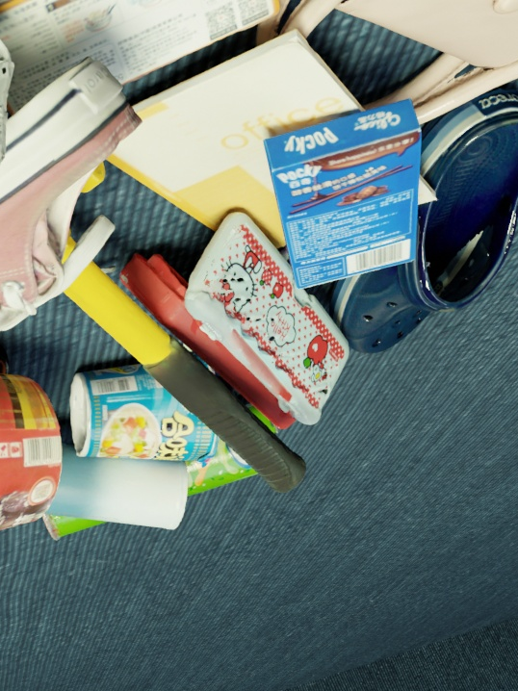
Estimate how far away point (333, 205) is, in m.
0.543
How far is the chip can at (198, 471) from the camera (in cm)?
84.9
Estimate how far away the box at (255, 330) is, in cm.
66.4
